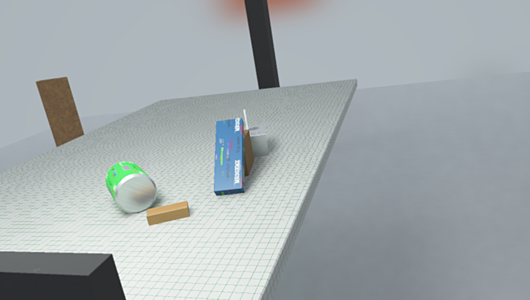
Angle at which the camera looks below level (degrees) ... 17
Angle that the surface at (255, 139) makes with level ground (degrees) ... 89
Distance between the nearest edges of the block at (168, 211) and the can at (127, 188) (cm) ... 3.7
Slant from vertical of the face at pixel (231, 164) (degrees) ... 50
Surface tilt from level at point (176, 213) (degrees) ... 89
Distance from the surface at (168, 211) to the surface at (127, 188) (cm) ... 9.5
